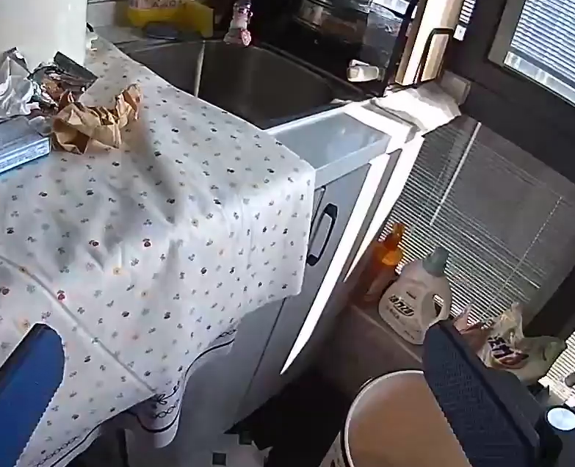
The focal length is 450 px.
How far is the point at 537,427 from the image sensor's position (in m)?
0.075

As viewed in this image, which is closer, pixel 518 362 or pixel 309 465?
pixel 518 362

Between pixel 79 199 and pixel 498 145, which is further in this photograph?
pixel 498 145

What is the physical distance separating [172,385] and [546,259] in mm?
836

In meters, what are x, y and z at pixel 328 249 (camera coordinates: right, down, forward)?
(0.071, 0.027, 0.776)

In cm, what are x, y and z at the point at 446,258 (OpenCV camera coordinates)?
(36.3, 6.1, 99.0)

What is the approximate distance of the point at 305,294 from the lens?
0.838m

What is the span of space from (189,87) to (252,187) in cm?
49.4

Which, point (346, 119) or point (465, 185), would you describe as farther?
point (465, 185)

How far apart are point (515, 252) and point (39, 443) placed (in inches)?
38.46

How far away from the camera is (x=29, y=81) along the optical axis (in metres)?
0.416

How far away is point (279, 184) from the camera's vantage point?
489mm

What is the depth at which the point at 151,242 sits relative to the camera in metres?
0.376

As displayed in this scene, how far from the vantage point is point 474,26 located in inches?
30.95

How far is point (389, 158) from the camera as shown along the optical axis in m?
0.744

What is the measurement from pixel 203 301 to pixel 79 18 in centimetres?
41.9

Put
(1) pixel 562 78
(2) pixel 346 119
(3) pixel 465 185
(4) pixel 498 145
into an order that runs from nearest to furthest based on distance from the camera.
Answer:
(2) pixel 346 119
(1) pixel 562 78
(4) pixel 498 145
(3) pixel 465 185

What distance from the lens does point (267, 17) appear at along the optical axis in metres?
0.831

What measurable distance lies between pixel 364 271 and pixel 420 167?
28.0 cm

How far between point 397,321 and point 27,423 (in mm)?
1080

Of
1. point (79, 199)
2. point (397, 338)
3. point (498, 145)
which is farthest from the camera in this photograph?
point (397, 338)

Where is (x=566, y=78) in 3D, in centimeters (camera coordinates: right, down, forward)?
(57.0, -29.3, 74.4)

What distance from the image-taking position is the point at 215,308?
48.8 cm
